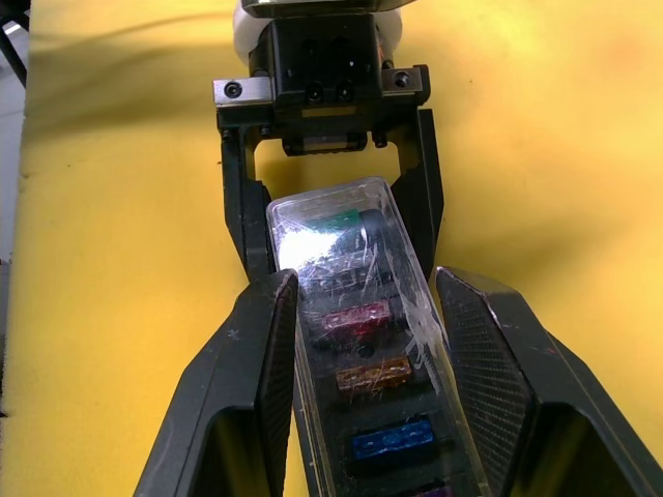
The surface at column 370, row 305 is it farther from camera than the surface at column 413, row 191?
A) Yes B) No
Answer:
B
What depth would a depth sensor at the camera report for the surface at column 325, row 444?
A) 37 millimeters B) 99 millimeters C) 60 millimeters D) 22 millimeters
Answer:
B
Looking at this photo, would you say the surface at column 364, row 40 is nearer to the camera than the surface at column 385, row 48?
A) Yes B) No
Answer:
A
